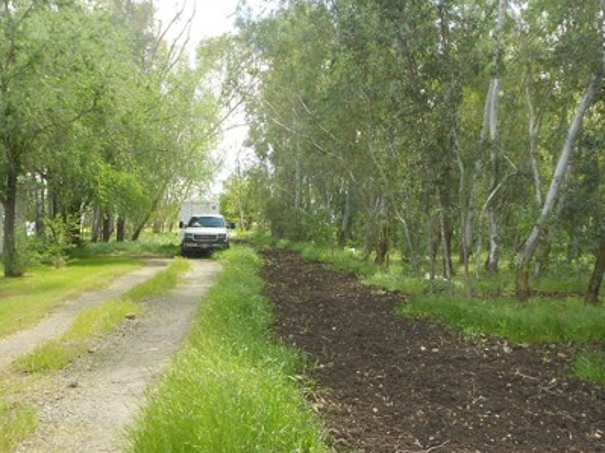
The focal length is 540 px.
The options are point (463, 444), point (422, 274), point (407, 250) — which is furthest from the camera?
point (407, 250)

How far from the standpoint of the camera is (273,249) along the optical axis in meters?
30.9

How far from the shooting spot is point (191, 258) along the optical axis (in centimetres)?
2463

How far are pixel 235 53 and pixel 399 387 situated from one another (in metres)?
27.3

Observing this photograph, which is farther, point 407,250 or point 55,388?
point 407,250

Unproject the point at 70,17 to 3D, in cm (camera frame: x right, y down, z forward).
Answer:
(-593, -533, 1359)

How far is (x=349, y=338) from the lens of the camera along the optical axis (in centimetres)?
783

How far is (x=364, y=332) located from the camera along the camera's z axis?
8.27 metres

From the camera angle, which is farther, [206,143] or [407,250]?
[206,143]

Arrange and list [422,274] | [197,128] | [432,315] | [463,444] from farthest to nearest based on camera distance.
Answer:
[197,128], [422,274], [432,315], [463,444]

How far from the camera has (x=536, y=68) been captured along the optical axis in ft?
48.5

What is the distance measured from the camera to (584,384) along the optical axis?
18.4 feet

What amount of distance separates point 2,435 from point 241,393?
6.26 feet

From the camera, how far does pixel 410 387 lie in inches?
213

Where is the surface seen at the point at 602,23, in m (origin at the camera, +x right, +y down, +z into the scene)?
(5.33, -3.61, 10.09)

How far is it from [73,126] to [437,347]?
478 inches

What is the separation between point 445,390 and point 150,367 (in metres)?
3.37

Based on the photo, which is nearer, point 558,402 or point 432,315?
point 558,402

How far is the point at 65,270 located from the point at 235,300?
10.1 m

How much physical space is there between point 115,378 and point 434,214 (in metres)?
8.14

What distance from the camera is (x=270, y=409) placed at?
373 cm

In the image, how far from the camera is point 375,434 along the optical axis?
4.09 m

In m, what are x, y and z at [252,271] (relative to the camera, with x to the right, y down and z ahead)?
(-1.51, 1.36, 16.04)
